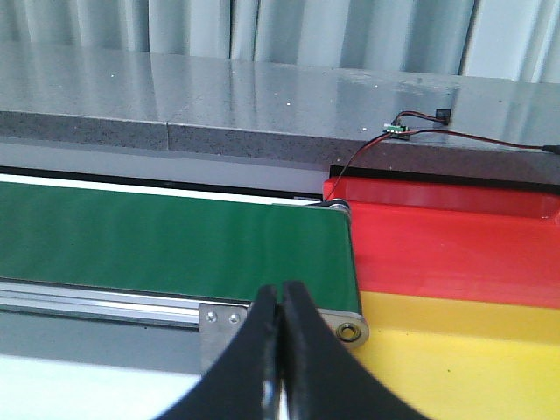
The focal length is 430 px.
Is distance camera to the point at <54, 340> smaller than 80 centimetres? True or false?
True.

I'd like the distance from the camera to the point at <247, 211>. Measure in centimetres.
41.0 centimetres from the camera.

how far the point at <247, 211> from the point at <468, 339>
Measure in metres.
Close to 0.223 metres.

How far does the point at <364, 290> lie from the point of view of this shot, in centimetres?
Close to 37.5 centimetres.

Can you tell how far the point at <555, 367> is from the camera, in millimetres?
Somewhere near 343 millimetres.

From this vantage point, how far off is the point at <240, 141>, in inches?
It's 22.4 inches away.

